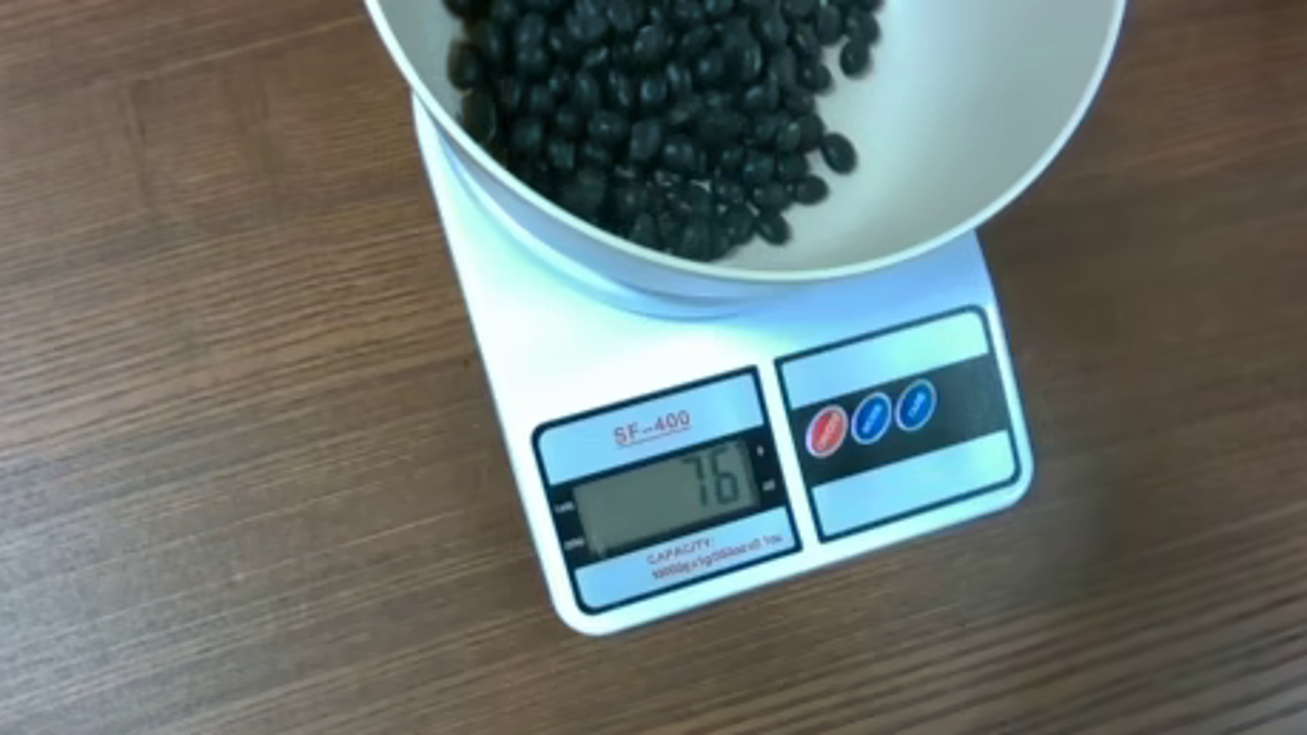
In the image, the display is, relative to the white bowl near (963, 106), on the left.
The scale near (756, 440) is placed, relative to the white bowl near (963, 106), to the left in this shot.
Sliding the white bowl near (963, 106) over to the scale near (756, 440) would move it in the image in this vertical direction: down.
